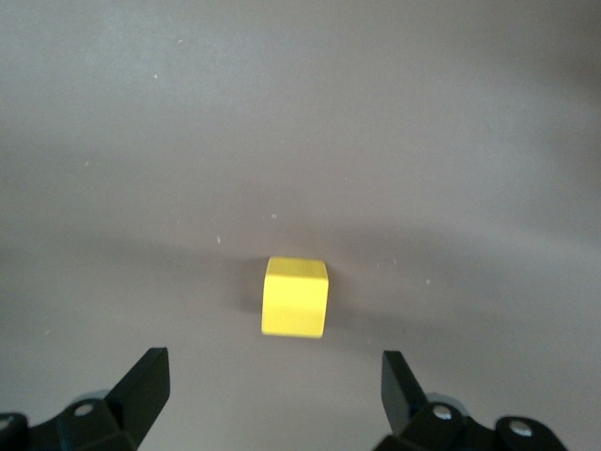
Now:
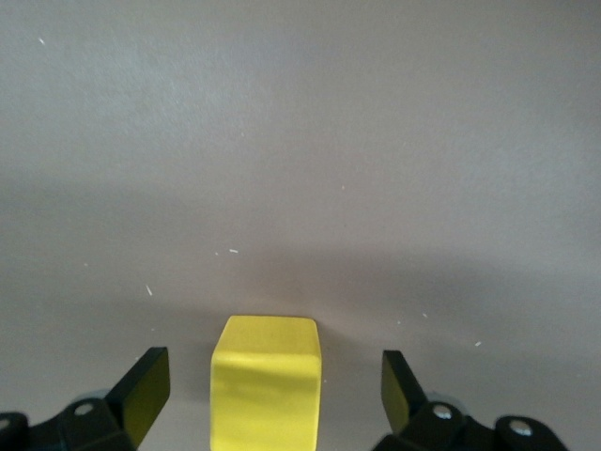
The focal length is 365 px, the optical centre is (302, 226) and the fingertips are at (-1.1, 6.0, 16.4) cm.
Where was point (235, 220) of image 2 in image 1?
[275, 195]
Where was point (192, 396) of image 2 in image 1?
[244, 308]
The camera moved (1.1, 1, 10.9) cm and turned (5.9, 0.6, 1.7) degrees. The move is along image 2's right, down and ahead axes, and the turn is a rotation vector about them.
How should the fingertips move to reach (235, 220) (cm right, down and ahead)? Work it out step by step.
Same point in image 1: (275, 195)
Lens distortion: small
Corrected for the turn = (275, 195) rotated by (-5.9, -0.6, -1.7) degrees = (271, 234)
Disparity in x = 271 - 235 = 36 px
Pixels from centre = 271 - 302 = -31 px
Depth = (focal length × move right - pixels from centre × move ahead) / disparity = (365 × 1.1 - (-31) × 10.9) / 36 = (401.5 - (-337.9)) / 36 = 739.4 / 36 = 20.5 cm
Right of the camera = (x - centre x) × depth / focal length = (235 - 302) × 20.5 / 365 = -3.8 cm
Down from the camera = (y - centre y) × depth / focal length = (220 - 226) × 20.5 / 365 = -0.3 cm
From the fingertips = (right, down, depth) - fingertips = (-3.8, -0.3, 20.5) - (-1.1, 6.0, 16.4) = (-2.7, -6.3, 4.1) cm
Would closing now pinch that exact spot? no
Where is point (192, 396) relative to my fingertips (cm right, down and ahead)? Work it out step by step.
Same point in image 1: (244, 308)
Lens distortion: small
Corrected for the turn = (244, 308) rotated by (-5.9, -0.6, -1.7) degrees = (241, 351)
Disparity in x = 241 - 192 = 49 px
Pixels from centre = 241 - 302 = -61 px
Depth = (focal length × move right - pixels from centre × move ahead) / disparity = (365 × 1.1 - (-61) × 10.9) / 49 = (401.5 - (-664.9)) / 49 = 1066.4 / 49 = 21.8 cm
Right of the camera = (x - centre x) × depth / focal length = (192 - 302) × 21.8 / 365 = -6.6 cm
Down from the camera = (y - centre y) × depth / focal length = (396 - 226) × 21.8 / 365 = 10.2 cm
From the fingertips = (right, down, depth) - fingertips = (-6.6, 10.2, 21.8) - (-1.1, 6.0, 16.4) = (-5.5, 4.2, 5.4) cm
Would closing now pinch that exact spot? no
